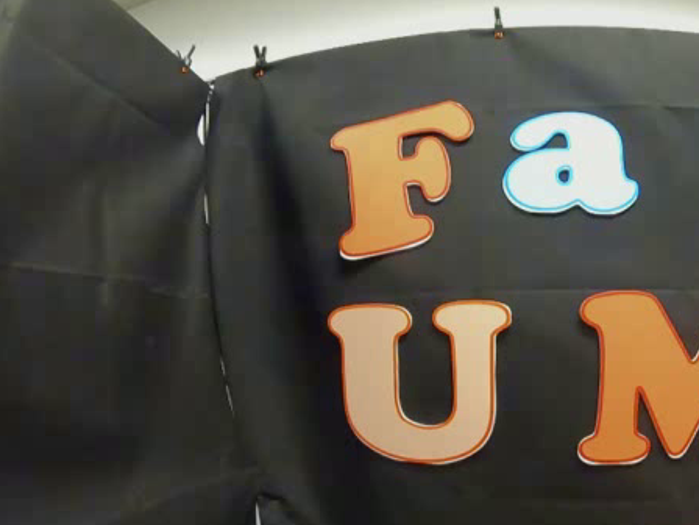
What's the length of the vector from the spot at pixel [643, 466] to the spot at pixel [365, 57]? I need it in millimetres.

1059 mm

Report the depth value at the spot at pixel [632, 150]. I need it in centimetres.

75.5 cm

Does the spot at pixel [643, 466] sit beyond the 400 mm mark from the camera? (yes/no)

yes

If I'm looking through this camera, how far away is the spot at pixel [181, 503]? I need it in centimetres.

71.1 cm

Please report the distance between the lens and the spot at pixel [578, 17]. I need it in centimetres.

89.4 cm

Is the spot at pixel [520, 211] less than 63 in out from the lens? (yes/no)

yes

